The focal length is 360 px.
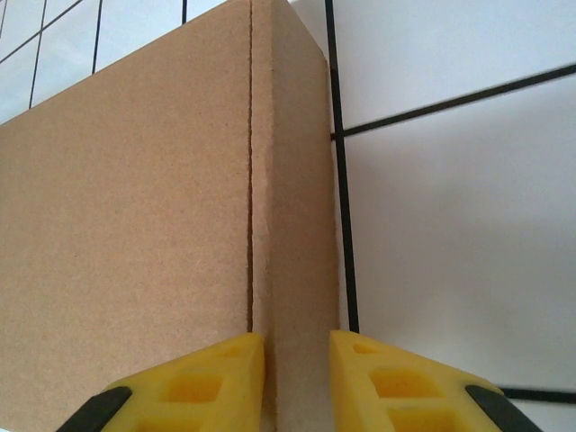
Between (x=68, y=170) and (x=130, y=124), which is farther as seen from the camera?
(x=68, y=170)

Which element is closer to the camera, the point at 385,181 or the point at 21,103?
the point at 385,181

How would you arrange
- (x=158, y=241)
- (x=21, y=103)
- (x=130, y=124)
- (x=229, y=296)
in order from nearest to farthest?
(x=229, y=296), (x=158, y=241), (x=130, y=124), (x=21, y=103)

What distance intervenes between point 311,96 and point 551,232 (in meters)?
0.095

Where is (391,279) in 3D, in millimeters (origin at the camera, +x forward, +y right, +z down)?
(131, 39, 22)

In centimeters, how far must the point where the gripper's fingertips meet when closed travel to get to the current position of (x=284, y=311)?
1.2

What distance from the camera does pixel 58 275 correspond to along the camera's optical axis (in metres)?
0.159

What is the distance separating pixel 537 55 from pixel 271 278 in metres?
0.118

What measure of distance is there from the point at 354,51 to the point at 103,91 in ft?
0.380

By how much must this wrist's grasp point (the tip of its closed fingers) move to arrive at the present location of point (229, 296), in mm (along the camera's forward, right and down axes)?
(13, -20, -11)

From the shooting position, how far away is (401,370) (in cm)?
7.0

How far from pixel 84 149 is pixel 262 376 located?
0.134 m

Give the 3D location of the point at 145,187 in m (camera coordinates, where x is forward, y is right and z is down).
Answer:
(0.135, -0.054, -0.012)

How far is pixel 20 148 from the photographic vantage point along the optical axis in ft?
0.658

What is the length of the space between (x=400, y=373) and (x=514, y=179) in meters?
0.083

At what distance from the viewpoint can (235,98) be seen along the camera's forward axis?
0.390 feet

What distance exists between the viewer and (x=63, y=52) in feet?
1.026

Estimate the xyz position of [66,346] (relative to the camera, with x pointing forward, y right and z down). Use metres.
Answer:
(0.148, -0.093, 0.053)

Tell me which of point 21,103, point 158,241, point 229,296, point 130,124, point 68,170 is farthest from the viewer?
point 21,103

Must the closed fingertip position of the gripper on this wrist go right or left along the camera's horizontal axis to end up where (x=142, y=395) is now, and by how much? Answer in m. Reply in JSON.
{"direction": "left", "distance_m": 0.028}

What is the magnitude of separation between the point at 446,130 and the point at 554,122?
1.28 inches

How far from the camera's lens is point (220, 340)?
0.107 metres

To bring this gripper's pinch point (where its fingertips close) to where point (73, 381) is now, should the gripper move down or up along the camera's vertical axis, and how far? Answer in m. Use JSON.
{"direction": "down", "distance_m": 0.031}

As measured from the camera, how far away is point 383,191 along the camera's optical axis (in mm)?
139

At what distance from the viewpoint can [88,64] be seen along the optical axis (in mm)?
285

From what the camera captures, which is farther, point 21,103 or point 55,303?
point 21,103

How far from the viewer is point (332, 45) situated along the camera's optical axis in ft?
0.542
